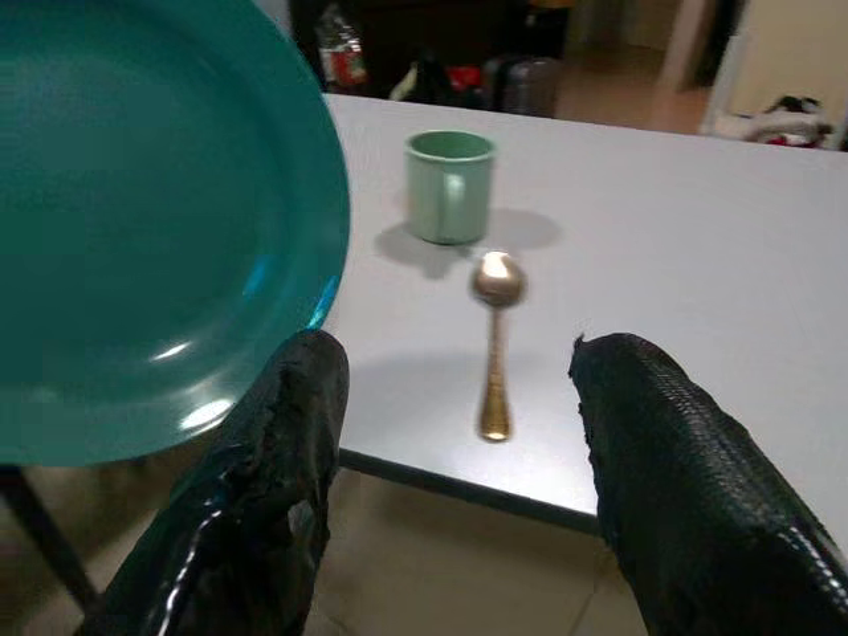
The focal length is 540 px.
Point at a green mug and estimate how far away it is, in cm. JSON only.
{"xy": [452, 186], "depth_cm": 43.7}
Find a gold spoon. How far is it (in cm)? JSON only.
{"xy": [494, 353], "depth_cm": 35.5}
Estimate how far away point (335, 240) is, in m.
0.255
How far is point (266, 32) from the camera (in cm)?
21.4
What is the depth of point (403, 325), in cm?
38.2
